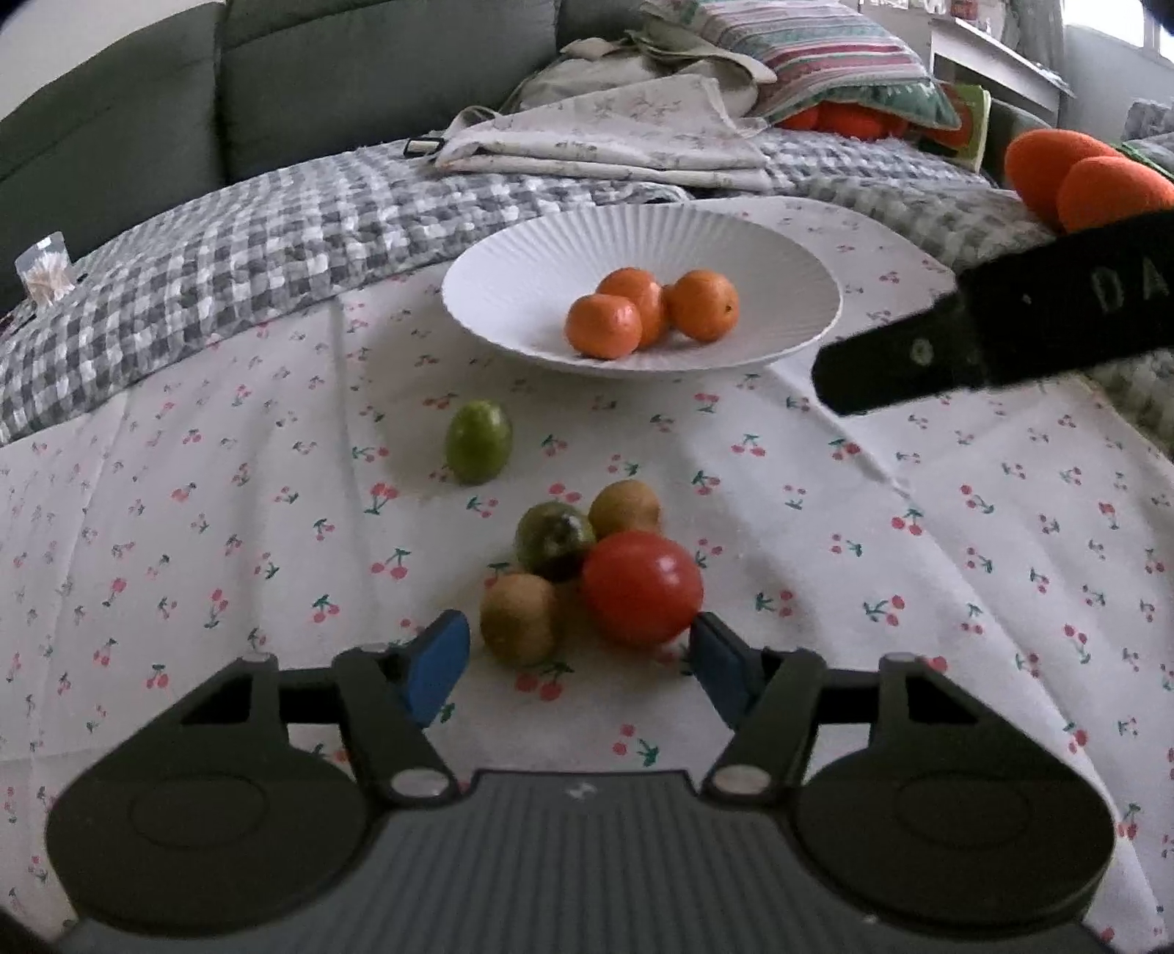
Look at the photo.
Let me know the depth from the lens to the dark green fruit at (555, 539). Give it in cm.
Approximately 17.2 cm.
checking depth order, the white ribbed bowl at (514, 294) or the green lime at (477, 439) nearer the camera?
It's the green lime.
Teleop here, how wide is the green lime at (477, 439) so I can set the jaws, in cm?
roughly 2.8 cm
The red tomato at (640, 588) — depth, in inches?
Looks like 6.1 in.
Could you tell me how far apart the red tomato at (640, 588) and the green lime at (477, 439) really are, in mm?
Roughly 96 mm.
